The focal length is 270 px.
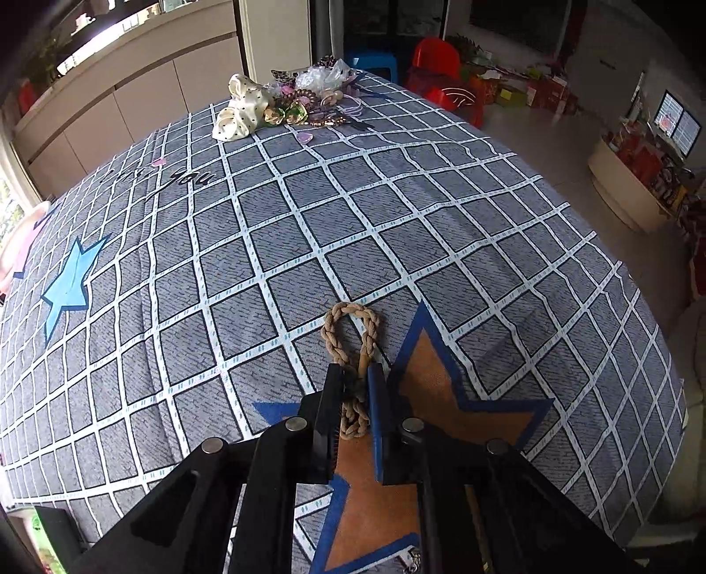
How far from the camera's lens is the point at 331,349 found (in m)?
0.136

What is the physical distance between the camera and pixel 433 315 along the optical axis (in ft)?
0.488

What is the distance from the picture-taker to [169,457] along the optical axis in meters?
0.103

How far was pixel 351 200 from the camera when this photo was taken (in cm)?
19.0

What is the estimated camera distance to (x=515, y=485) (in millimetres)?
49

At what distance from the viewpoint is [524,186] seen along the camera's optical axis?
0.219 metres

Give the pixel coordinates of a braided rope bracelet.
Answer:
[351, 335]

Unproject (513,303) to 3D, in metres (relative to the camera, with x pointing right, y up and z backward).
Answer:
(0.100, -0.001, -0.153)

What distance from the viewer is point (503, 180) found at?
0.222 meters

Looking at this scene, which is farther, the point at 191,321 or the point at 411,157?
the point at 411,157

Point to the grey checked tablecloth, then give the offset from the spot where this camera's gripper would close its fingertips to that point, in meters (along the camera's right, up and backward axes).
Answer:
(264, 247), offset (-0.059, 0.070, -0.037)

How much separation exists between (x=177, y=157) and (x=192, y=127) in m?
0.091

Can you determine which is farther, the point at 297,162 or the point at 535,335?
the point at 297,162

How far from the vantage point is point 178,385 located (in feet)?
0.405

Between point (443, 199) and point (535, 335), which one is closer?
point (535, 335)

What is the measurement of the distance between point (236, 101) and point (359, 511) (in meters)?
0.380

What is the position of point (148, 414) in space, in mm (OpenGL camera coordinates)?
(-120, -65, -113)

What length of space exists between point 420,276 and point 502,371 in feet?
0.244
